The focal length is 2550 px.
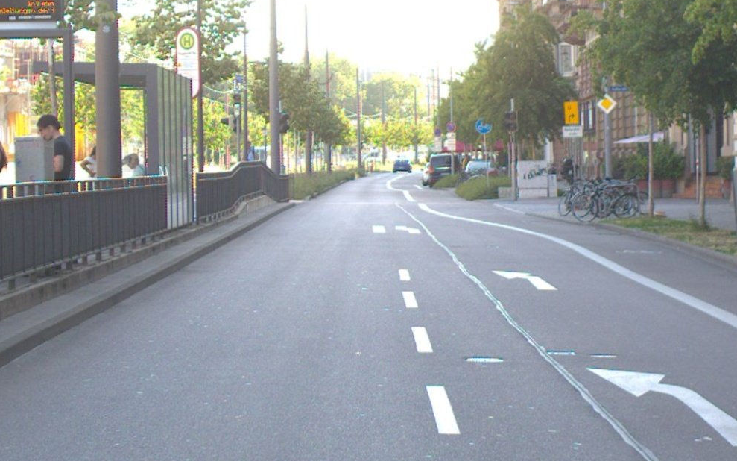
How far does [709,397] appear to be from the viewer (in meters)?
17.1

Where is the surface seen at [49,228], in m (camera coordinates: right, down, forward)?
(-3.02, -0.02, 24.18)

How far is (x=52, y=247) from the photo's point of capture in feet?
80.1

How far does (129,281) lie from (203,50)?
21.6 meters

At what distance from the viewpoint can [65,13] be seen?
29050 mm

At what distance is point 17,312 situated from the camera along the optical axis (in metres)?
21.3

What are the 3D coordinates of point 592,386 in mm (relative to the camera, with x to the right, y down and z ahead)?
(1550, 1071, 17759)

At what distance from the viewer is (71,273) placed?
26.1 meters

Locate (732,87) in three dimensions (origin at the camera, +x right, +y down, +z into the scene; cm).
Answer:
(708, -276, 4965)

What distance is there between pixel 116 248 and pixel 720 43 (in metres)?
14.7

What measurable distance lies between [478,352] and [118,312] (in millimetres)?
5240

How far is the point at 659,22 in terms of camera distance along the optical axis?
50.8 metres

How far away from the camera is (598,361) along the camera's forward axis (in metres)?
19.9

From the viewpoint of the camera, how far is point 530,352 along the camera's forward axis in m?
20.7

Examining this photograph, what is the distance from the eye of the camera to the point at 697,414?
15.9 m
